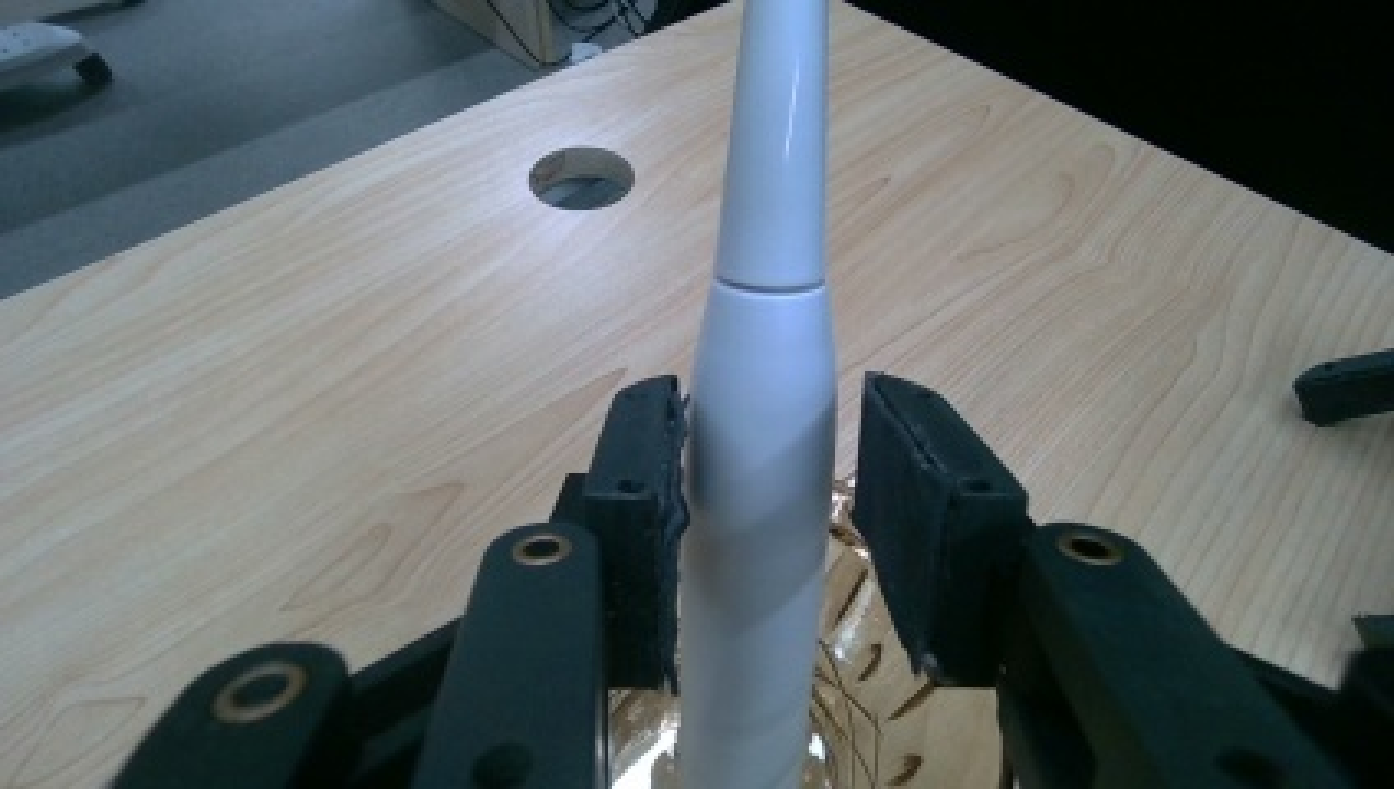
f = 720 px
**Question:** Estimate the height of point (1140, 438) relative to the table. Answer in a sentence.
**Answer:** Its height is 0.0 centimeters.

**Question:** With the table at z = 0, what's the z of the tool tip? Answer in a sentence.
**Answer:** The tips are 11.5 centimeters up.

